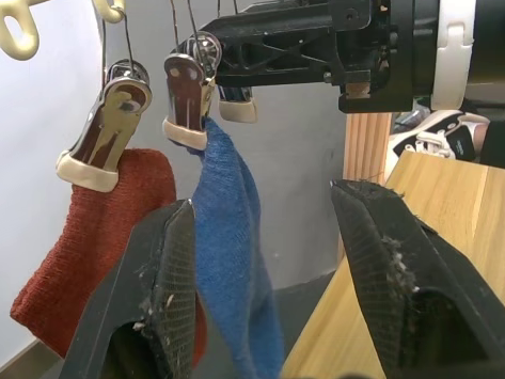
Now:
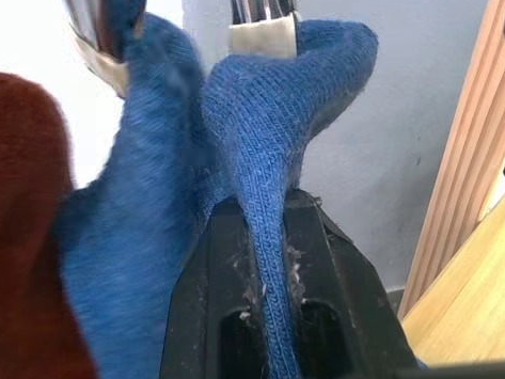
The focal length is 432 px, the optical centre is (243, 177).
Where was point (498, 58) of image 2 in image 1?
hidden
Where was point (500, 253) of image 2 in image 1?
hidden
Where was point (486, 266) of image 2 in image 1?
hidden
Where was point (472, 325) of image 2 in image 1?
hidden
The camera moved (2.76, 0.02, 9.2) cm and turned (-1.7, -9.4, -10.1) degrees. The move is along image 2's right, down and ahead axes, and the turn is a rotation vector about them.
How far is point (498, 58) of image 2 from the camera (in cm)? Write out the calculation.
Match in image 1: hidden, so can't triangulate
Depth by eye ≈ 29.0 cm
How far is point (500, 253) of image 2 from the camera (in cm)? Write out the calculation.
Match in image 1: hidden, so can't triangulate
Depth by eye ≈ 28.4 cm
